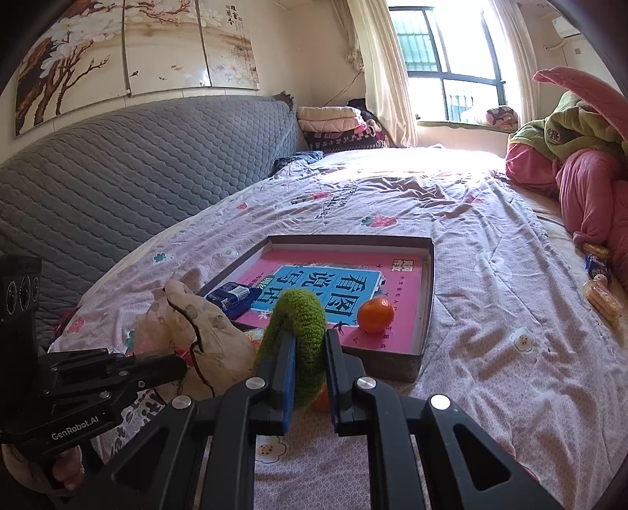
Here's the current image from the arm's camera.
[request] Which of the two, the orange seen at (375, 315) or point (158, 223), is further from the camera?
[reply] point (158, 223)
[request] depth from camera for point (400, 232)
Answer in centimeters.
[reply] Around 43.8 cm.
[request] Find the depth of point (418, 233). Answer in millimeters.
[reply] It's about 426 mm away.
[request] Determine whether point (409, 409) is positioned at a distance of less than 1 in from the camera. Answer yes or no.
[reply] No
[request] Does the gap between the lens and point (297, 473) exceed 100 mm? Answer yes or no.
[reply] Yes
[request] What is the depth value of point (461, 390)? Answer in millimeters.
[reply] Depth: 161 mm.
